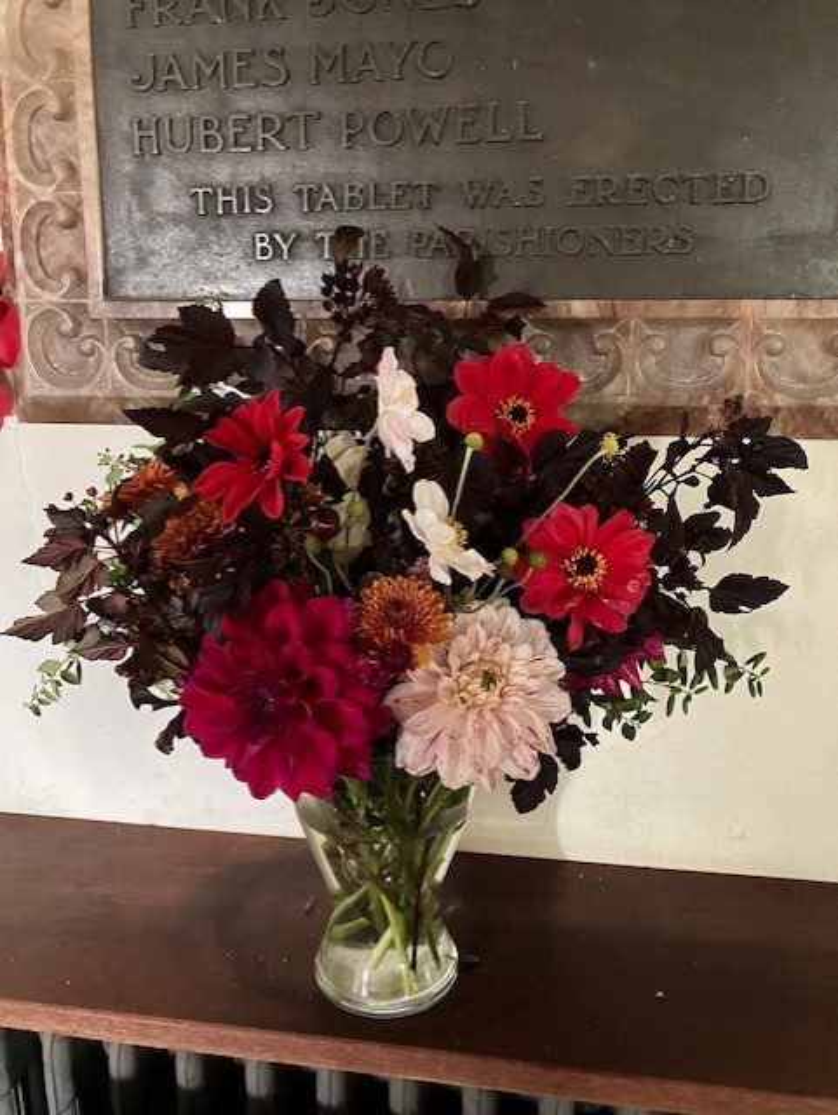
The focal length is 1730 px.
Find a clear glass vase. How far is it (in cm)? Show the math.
Position in the image: (385, 889)
Opposite edges: (384, 1016), (385, 762)
Size in pixels = √((385 − 384)² + (1016 − 762)²) = 254 px
True size ≈ 19.8 cm
Distance = focal length × true size / size in pixels = 1730 × 19.8 / 254 = 134.9 cm
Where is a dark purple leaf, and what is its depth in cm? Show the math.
Position in the image: (201, 349)
Opposite edges: (145, 344), (272, 358)
Size in pixels = √((272 − 145)² + (358 − 344)²) = 128 px
True size ≈ 8.9 cm
Distance = focal length × true size / size in pixels = 1730 × 8.9 / 128 = 120.3 cm
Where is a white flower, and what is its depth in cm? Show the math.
Position in the image: (481, 701)
Opposite edges: (424, 774), (540, 621)
Size in pixels = √((540 − 424)² + (774 − 621)²) = 192 px
True size ≈ 13.2 cm
Distance = focal length × true size / size in pixels = 1730 × 13.2 / 192 = 118.9 cm
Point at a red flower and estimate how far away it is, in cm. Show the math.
Position in the image: (286, 696)
Opposite edges: (263, 589), (307, 791)
Size in pixels = √((307 − 263)² + (791 − 589)²) = 207 px
True size ≈ 13.8 cm
Distance = focal length × true size / size in pixels = 1730 × 13.8 / 207 = 115.3 cm
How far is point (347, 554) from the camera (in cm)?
122.7
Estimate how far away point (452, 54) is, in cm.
145.0
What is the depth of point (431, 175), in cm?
147.9
